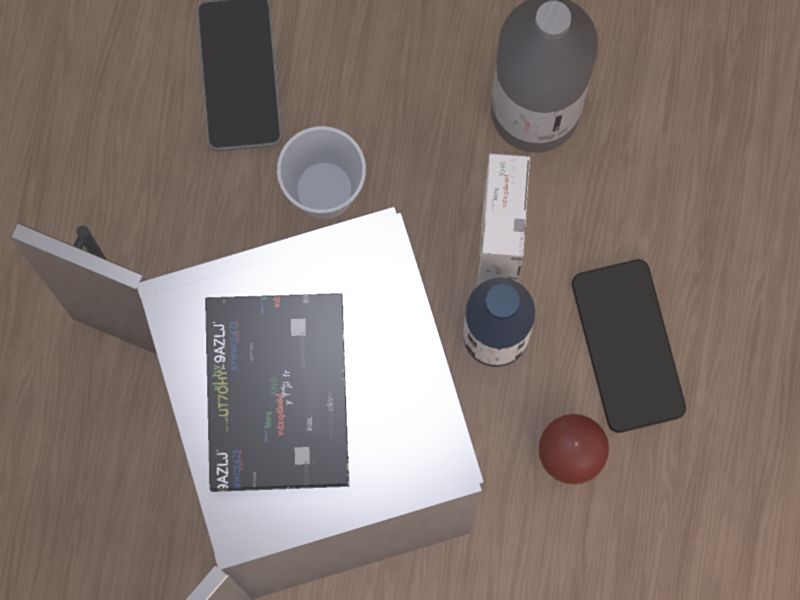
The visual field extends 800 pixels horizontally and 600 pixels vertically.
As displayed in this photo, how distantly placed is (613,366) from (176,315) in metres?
0.542

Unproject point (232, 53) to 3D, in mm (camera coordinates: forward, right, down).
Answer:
(2478, -164, -242)

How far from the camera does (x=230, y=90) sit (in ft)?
8.107

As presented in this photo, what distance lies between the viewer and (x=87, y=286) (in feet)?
7.059

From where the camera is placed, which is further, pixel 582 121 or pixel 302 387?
pixel 582 121

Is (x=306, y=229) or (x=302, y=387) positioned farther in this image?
(x=306, y=229)

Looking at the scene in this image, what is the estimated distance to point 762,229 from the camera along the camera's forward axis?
8.048 ft

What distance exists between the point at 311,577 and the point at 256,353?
0.396m

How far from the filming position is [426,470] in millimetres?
2020

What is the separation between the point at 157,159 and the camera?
246.7 cm

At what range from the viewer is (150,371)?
95.67 inches

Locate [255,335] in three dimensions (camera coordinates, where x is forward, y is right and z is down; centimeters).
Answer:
(202.0, -11.6, 2.8)

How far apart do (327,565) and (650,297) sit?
422mm

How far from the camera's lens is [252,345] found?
6.621 feet

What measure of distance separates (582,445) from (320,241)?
42.3 centimetres

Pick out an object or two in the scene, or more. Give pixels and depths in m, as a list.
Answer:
- box (503, 217): 2.269 m

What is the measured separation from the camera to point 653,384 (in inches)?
95.20
